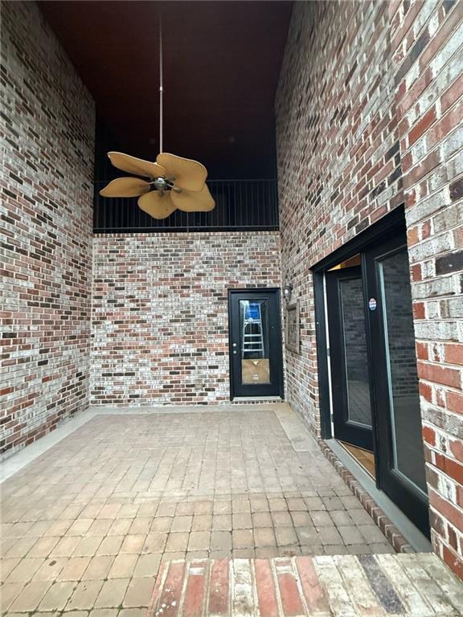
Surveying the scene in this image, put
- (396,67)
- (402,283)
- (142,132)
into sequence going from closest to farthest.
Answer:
(396,67), (402,283), (142,132)

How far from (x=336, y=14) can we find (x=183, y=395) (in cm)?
482

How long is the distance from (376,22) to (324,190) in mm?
1134

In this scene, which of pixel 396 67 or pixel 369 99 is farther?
pixel 369 99

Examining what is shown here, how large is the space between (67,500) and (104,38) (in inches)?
217

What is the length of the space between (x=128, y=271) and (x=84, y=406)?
2278 mm

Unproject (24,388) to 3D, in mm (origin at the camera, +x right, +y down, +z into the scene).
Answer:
(-2346, 907, 3164)

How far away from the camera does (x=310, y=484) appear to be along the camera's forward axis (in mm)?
2275

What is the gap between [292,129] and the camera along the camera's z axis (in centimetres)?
376

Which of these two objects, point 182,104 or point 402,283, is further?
point 182,104

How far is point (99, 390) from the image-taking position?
4555 millimetres

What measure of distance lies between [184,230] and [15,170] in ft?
7.82

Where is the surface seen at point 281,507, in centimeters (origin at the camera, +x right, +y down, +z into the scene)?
(36, 143, 200)

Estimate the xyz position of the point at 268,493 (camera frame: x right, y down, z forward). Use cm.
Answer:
(28, 144, 216)

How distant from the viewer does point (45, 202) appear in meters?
3.58

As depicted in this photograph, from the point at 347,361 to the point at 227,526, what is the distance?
1812 mm

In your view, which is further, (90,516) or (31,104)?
(31,104)

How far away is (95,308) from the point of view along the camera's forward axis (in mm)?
4668

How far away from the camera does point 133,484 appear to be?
7.72ft

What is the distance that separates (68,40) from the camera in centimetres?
388

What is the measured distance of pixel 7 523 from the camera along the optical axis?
193 cm

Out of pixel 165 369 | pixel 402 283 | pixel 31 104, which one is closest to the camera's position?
pixel 402 283

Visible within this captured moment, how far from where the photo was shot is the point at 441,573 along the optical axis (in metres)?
0.84
